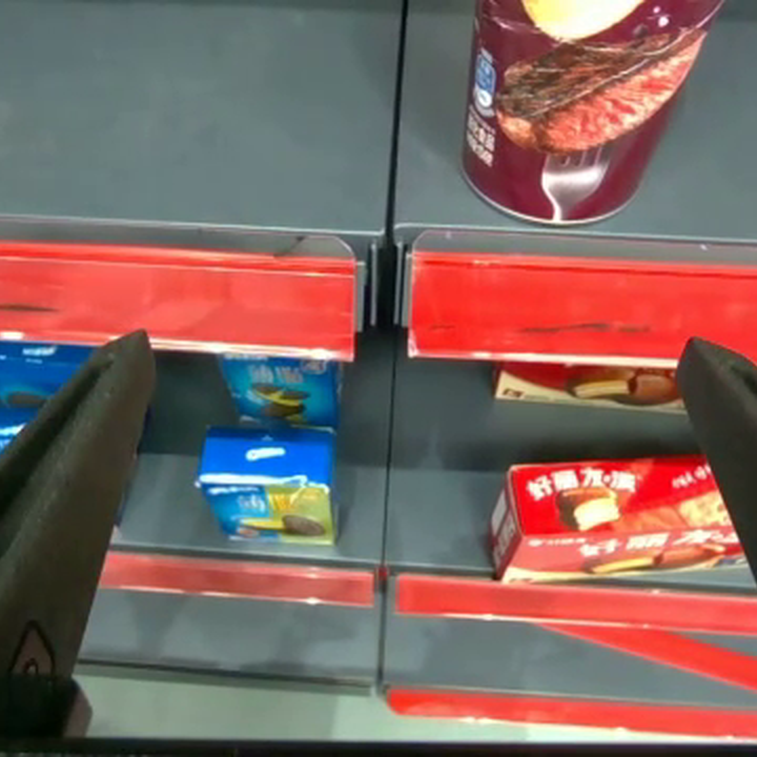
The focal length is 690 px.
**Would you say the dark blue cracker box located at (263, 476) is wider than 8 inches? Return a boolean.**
False

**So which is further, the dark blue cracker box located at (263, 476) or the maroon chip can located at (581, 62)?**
The dark blue cracker box is farther.

